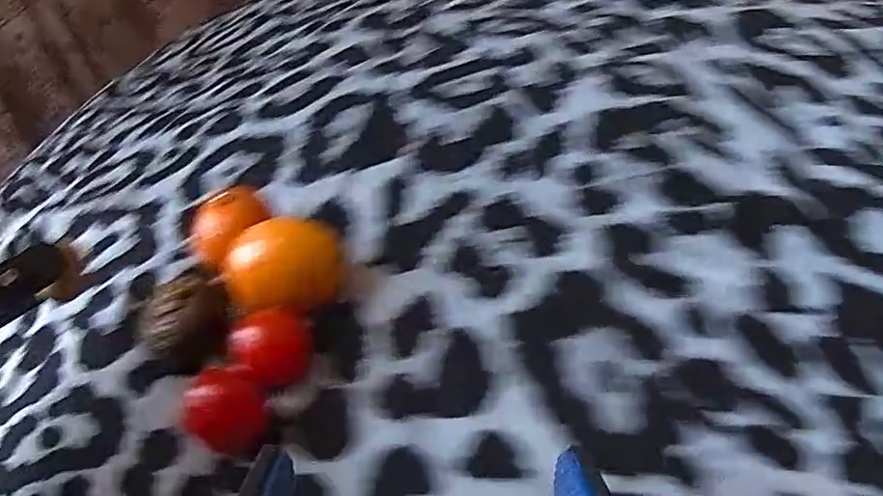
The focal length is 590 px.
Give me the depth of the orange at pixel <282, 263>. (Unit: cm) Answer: About 21.3 cm
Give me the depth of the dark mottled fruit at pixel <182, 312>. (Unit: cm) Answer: About 22.2 cm
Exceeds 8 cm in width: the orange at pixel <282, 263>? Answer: No
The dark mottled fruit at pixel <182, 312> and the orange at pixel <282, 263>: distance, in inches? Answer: About 1.9 in
